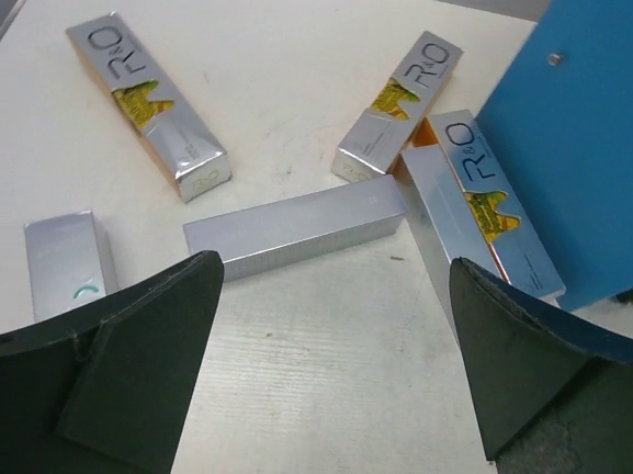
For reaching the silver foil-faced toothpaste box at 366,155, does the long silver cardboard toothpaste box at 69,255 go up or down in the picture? up
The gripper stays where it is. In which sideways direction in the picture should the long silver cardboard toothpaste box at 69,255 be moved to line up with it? right
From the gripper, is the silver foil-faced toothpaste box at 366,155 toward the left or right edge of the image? right
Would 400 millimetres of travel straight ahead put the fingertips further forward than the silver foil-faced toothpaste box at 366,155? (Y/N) Y
